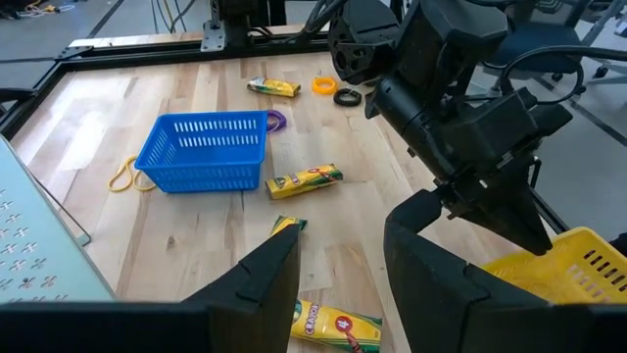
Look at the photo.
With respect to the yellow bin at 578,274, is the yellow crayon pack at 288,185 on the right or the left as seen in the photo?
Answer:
left
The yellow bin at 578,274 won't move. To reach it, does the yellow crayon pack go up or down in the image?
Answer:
down
